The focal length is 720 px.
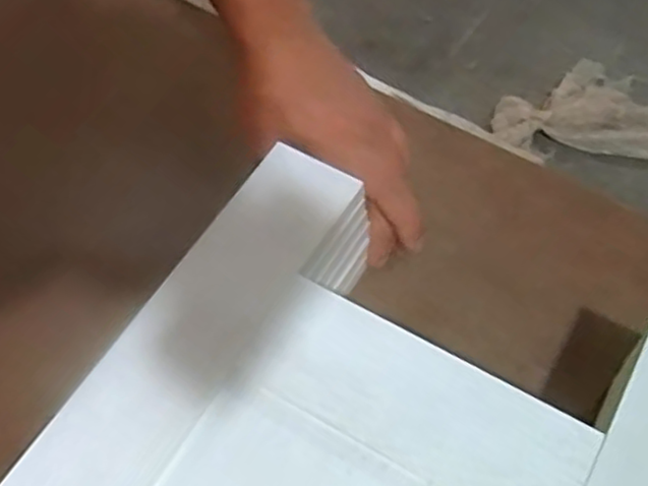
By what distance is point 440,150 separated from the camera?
539 mm

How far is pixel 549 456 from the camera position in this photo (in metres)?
0.33

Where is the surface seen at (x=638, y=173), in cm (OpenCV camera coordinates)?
(29.6, -6.6, 65.2)

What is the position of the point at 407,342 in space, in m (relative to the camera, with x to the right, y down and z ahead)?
(0.043, 0.051, 0.368)

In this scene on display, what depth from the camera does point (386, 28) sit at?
0.78 meters

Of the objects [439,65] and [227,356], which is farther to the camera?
[439,65]

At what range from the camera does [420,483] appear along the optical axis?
0.34 m

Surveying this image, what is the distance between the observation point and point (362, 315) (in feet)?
1.24

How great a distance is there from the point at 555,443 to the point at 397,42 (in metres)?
0.54

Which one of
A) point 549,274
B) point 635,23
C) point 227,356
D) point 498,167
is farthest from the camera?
point 635,23

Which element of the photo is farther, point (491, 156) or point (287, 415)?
point (491, 156)

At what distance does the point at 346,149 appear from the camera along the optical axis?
432mm

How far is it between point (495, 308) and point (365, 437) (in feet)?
0.54

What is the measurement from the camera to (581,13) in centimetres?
75.5

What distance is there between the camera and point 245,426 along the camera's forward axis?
359 millimetres

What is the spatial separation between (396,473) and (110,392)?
14.8 centimetres

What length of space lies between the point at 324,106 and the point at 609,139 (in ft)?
1.14

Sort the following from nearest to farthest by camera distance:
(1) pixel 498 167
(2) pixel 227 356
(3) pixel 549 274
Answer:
(2) pixel 227 356
(3) pixel 549 274
(1) pixel 498 167

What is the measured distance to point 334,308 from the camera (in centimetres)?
38.0

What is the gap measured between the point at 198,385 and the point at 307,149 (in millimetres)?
151

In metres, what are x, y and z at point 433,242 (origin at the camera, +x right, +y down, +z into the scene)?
(0.077, 0.000, 0.500)

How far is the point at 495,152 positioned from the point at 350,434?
0.891 ft
